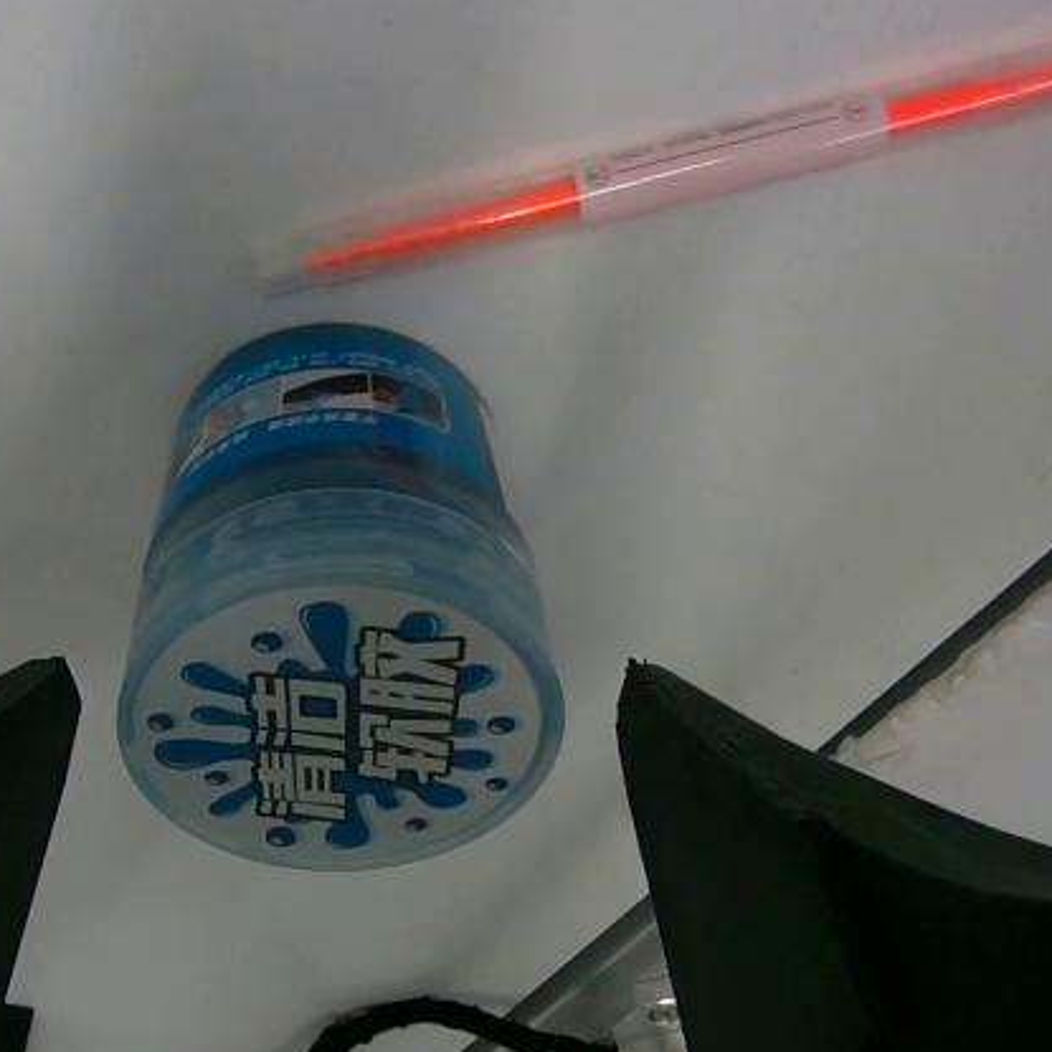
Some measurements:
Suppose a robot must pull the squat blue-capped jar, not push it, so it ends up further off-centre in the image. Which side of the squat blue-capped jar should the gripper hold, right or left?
left
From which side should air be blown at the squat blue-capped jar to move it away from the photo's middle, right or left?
right
